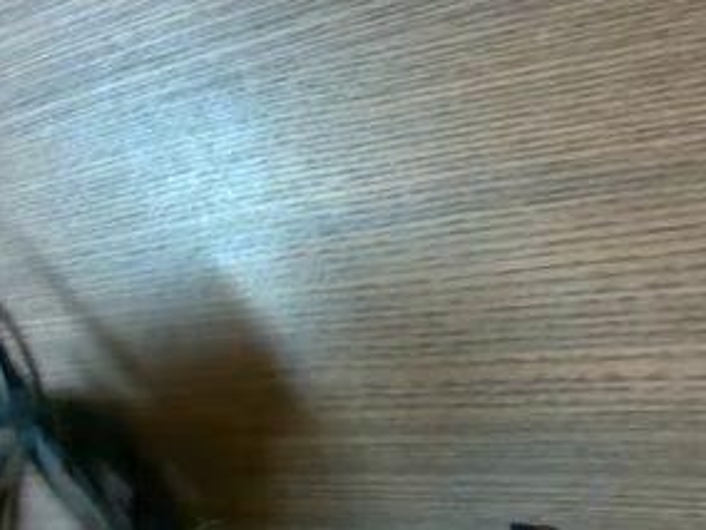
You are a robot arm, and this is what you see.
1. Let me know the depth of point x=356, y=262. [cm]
Its depth is about 22.2 cm.
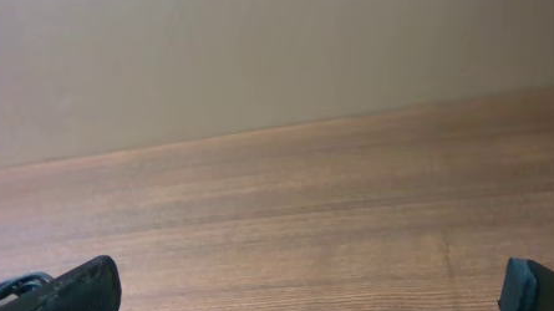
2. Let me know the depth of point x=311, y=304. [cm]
Its depth is about 32.7 cm.
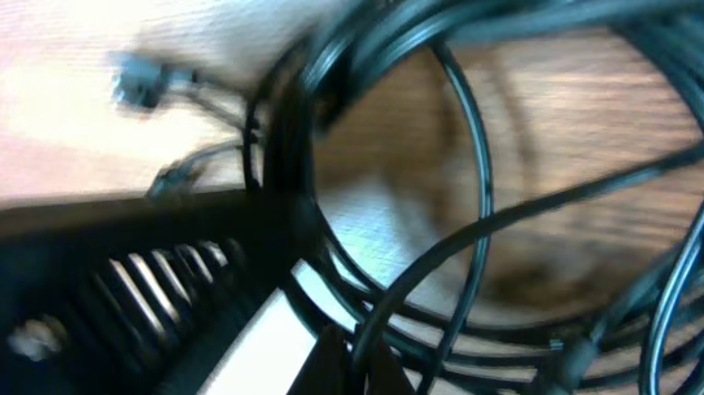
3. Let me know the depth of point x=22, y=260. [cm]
Its depth is about 7.2 cm.
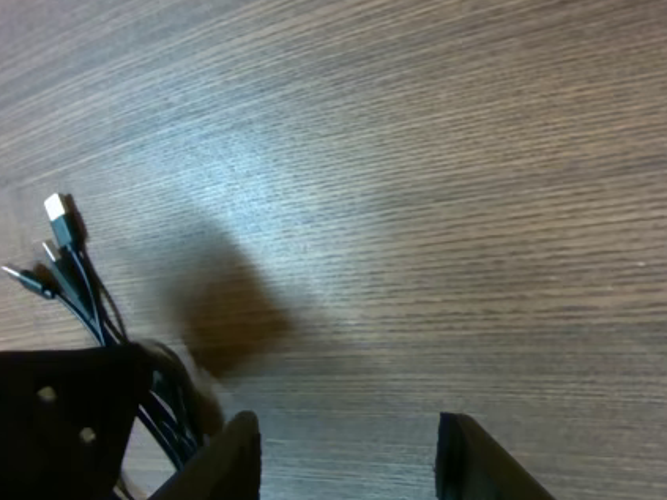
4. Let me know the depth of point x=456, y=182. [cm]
Its depth is about 19.5 cm.
